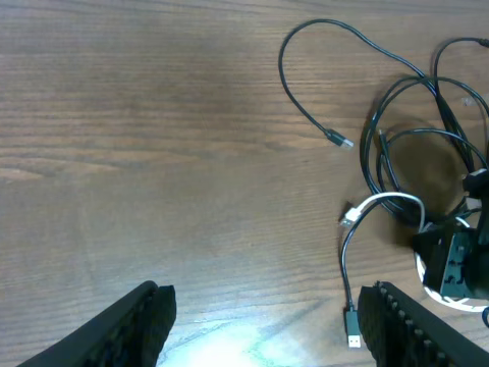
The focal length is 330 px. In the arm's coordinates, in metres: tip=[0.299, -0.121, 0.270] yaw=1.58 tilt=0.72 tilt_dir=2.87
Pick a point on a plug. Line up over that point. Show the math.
Plug: at (352, 342)
Going straight down, the gripper lands at: (205, 271)
Error right in the picture: about 0.170 m
Error up in the picture: about -0.077 m
Picture right, in the arm's axes = (cos(yaw), sin(yaw)) = (cos(1.58), sin(1.58)) = (-0.009, 1.000)
Picture up, in the arm's axes = (-sin(yaw), cos(yaw)) = (-1.000, -0.009)
Move = error right * picture right + error up * picture up = 0.170 * (-0.009, 1.000) + (-0.077) * (-1.000, -0.009) = (0.075, 0.171) m
Target = tip + move = (0.299, -0.121) + (0.075, 0.171) = (0.374, 0.050) m
Distance to move = sqrt(0.075^2 + 0.171^2) = 0.187 m
Lined up before the move (within 0.02 m)? 0.187 >= 0.02, so no
